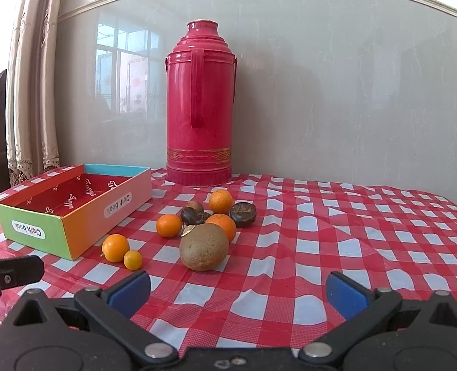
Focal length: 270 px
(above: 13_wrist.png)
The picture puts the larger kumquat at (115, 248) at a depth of 27.7 cm.
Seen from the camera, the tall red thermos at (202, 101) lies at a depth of 49.3 cm.
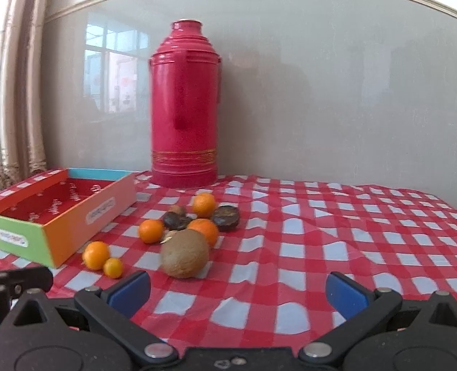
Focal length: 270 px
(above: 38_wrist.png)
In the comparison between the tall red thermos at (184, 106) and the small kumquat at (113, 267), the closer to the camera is the small kumquat.
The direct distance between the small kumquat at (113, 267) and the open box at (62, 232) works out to 8.7 cm.
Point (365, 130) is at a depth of 58.9 cm.
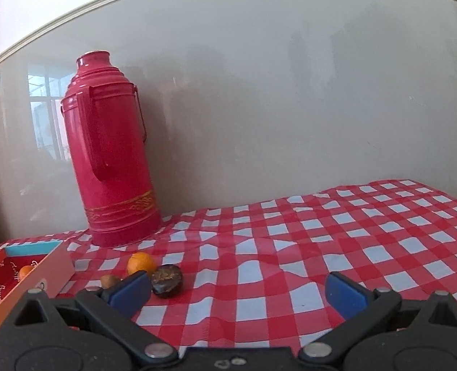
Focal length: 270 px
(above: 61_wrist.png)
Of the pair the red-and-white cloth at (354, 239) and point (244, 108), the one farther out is point (244, 108).
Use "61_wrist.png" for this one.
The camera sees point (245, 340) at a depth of 20.7 cm.
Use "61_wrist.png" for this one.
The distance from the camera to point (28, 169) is 58.6 cm.
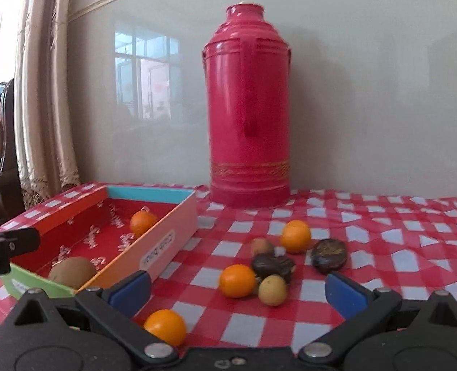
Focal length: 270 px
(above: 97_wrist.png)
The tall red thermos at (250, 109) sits 38.4 cm from the camera.
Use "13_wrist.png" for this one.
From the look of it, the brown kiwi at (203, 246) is 26.7 cm from the camera.
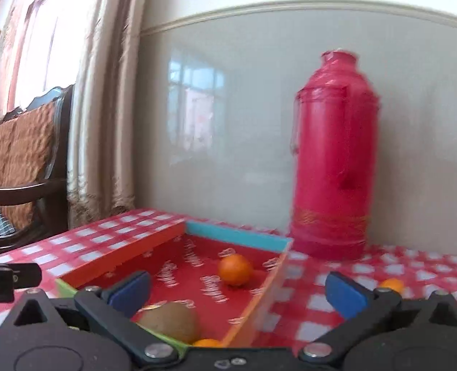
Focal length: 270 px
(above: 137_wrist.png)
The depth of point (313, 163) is 41.7 cm.
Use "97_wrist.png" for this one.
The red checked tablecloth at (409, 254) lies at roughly 26.6 cm from the camera.
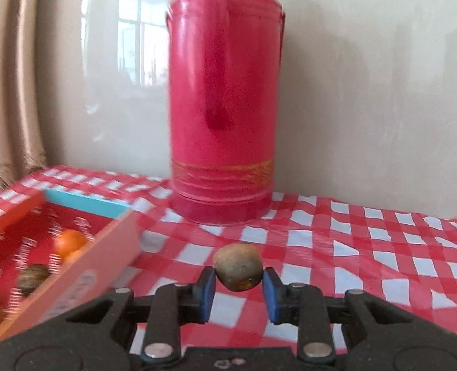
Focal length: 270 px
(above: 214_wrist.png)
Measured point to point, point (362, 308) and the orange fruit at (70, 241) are 26.5 cm apart.
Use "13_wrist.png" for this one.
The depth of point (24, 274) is 12.6 cm.
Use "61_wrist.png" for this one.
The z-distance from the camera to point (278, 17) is 49.5 cm.
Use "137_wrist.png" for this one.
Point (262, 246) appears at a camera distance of 36.3 cm.
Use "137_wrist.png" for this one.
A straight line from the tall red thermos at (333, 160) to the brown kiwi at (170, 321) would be 32.2 cm long.
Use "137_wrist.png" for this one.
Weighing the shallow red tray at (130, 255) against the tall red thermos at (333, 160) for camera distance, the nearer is the shallow red tray.
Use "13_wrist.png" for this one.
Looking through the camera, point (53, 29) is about 63.6 cm away.
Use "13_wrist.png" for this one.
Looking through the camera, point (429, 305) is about 6.3 cm away.
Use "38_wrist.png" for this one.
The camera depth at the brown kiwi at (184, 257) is 25.8 cm.
